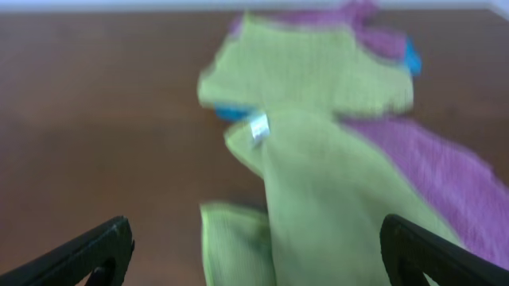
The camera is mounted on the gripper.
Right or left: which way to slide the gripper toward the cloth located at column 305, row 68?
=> Right.
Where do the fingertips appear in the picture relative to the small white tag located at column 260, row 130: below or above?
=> Below.
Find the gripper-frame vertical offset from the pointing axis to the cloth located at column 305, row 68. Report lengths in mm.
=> 25 mm up.
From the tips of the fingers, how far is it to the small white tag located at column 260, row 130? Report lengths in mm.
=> 181 mm.
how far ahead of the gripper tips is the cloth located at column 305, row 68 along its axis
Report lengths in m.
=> 0.235 m.
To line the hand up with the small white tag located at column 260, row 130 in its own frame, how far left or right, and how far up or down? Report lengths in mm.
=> 7 mm right and 30 mm down.
